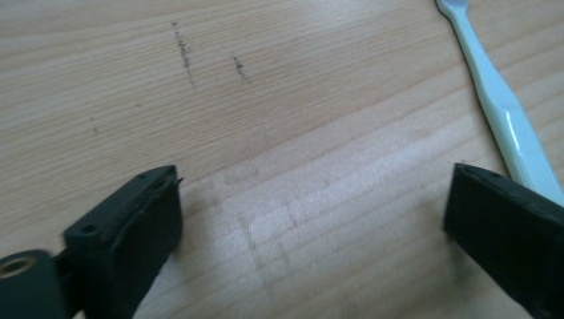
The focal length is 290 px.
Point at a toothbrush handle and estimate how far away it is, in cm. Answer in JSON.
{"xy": [512, 126], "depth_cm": 10.3}
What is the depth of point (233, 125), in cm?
11.4
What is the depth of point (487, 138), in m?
0.108
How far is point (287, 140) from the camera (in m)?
0.111
